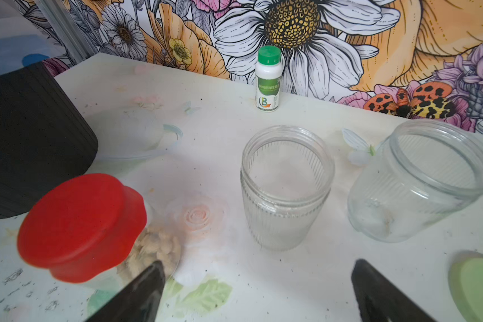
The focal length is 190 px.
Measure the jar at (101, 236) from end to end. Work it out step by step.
Real size: about 14.1 cm
Opposite edges: (37, 202), (170, 274)
Size in pixels = sqrt((170 - 37)^2 + (274 - 202)^2) = 151 px
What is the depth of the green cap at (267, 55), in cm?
33.7
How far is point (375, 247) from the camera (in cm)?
24.3
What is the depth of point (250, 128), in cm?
36.9
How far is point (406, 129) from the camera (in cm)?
17.7
